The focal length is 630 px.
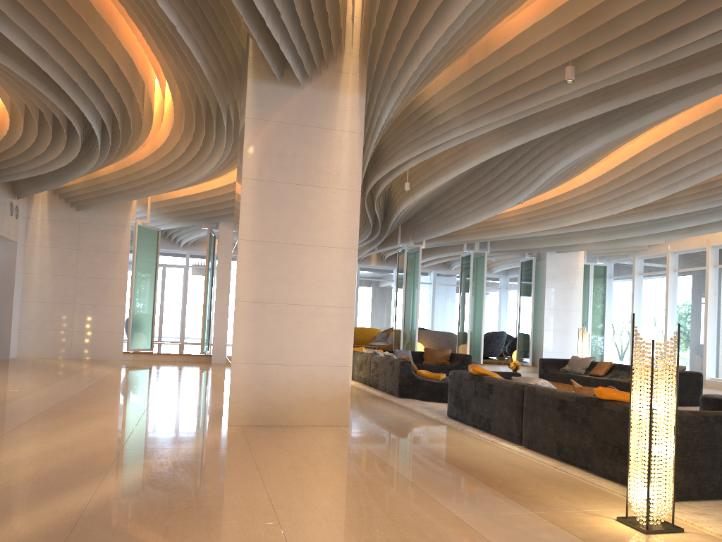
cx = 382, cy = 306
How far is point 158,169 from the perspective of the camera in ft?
37.5

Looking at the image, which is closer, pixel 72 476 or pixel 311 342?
pixel 72 476

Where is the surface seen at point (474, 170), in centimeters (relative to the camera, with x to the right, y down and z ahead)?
(174, -258, 1181)

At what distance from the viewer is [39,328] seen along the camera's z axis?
577 inches

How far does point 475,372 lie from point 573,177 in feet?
19.2

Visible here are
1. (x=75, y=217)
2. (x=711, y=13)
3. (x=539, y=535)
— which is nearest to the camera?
(x=539, y=535)

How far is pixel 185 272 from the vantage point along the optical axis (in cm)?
2247

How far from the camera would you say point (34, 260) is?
14.7m

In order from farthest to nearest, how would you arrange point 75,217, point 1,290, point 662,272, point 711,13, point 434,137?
point 662,272 > point 75,217 > point 1,290 > point 434,137 > point 711,13

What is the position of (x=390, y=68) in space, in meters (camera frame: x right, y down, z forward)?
(0.08, -2.55, 6.67)

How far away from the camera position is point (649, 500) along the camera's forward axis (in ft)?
11.5

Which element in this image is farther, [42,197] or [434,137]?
[42,197]

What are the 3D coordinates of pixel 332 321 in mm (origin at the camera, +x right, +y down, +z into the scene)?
(-528, 151, 6579)

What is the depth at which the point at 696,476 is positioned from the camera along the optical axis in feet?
13.3

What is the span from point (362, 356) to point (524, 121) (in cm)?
543

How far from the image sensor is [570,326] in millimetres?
18312

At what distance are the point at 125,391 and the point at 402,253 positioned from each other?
33.2ft

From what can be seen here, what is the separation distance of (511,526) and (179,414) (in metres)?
4.52

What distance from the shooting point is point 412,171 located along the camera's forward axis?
1113 centimetres

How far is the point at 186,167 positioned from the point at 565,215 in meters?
7.82

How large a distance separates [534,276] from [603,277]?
2.53 metres

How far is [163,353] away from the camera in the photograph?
50.8 ft

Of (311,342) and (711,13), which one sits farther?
(311,342)
